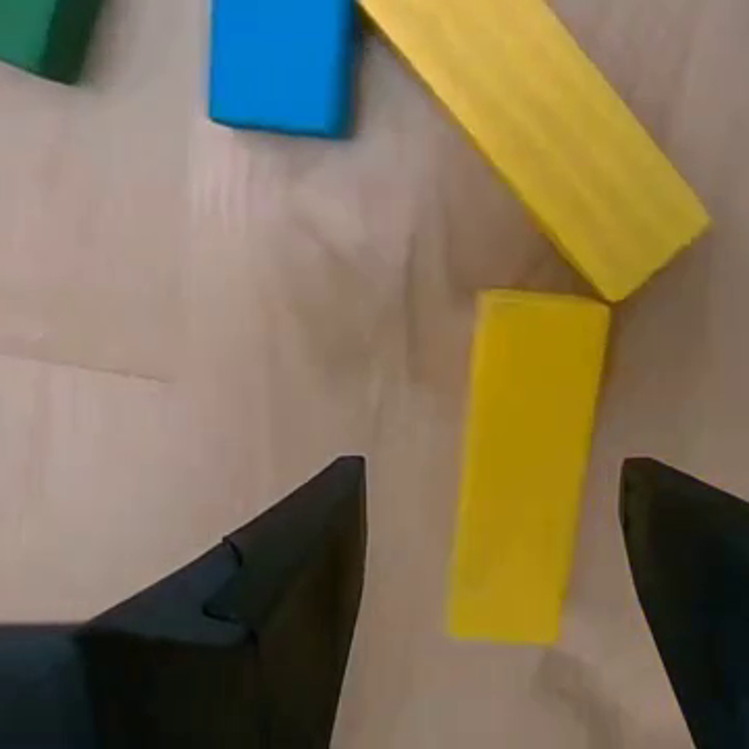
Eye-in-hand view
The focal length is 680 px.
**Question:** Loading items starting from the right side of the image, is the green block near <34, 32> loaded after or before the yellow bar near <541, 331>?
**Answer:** after

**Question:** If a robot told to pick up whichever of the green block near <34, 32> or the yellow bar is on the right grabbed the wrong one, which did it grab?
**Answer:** the green block

